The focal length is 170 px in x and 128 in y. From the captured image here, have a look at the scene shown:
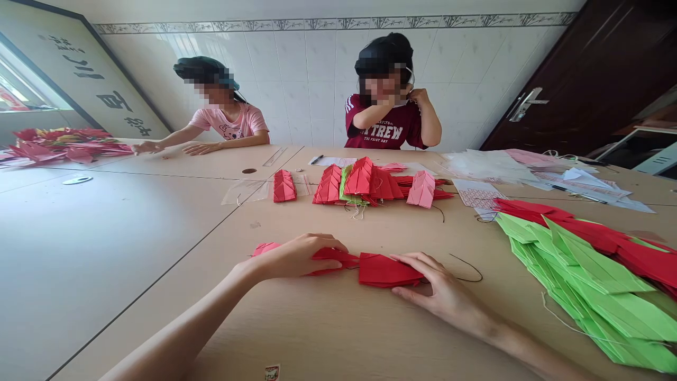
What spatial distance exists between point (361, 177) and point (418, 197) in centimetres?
17.1

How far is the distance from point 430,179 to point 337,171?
0.286 m

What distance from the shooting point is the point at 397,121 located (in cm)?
85.3

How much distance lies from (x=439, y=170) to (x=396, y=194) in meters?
0.362

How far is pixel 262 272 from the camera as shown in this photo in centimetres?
20.0

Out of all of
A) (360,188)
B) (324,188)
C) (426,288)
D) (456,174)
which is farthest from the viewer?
(456,174)

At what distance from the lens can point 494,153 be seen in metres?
0.783

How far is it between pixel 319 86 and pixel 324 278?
1.898 metres

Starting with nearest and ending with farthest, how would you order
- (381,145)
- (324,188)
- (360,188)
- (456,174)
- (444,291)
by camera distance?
1. (444,291)
2. (360,188)
3. (324,188)
4. (456,174)
5. (381,145)

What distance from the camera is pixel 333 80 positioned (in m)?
1.461

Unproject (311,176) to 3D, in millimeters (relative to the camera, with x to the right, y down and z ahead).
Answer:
(-76, -68, 589)

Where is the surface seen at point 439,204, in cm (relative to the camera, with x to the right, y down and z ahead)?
(29.2, 4.9, 45.4)

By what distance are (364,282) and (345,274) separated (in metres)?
0.031

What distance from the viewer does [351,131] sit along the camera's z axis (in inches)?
32.72

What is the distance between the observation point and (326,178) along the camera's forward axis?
1.653 ft

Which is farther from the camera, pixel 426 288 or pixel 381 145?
pixel 381 145

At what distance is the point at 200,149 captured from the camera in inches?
31.99

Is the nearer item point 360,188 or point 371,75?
point 360,188

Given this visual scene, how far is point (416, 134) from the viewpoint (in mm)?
871

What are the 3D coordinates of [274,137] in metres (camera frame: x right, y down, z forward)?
(-0.720, -0.870, 2.033)

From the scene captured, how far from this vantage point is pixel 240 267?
201 millimetres

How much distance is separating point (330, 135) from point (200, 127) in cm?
125.0

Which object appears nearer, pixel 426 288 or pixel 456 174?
pixel 426 288
